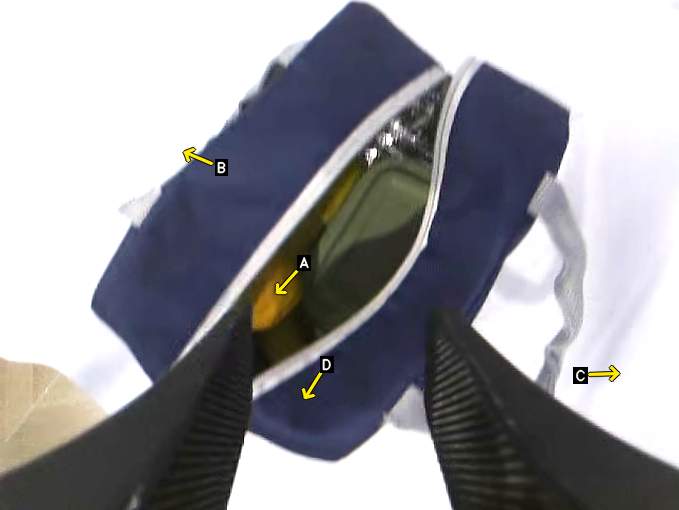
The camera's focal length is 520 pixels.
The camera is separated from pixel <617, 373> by 38.8cm.
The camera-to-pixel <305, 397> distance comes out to 24.7cm.
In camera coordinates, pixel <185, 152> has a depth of 47.8cm.
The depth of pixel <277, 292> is 34.0cm.
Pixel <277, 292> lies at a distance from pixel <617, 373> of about 25.9cm.
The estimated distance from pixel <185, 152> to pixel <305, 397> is 30.5cm.
